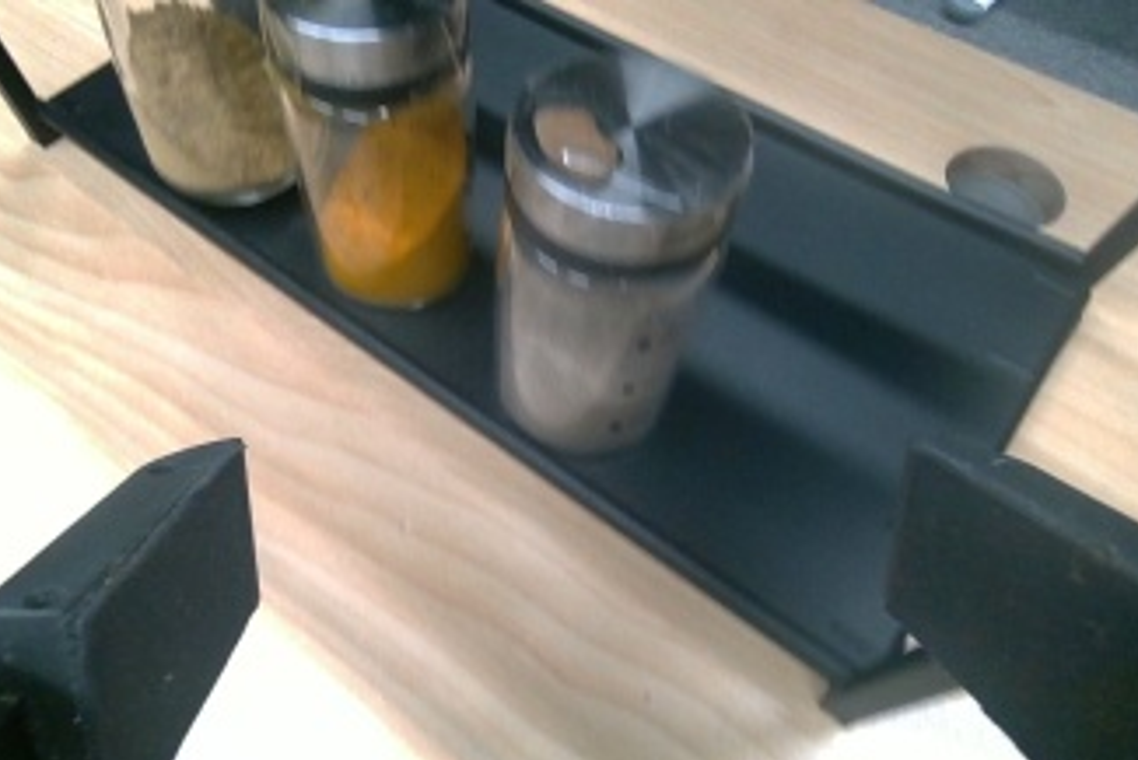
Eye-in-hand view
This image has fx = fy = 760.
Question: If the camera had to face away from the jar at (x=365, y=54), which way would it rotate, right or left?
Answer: Right

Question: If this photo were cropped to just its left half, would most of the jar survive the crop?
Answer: Yes

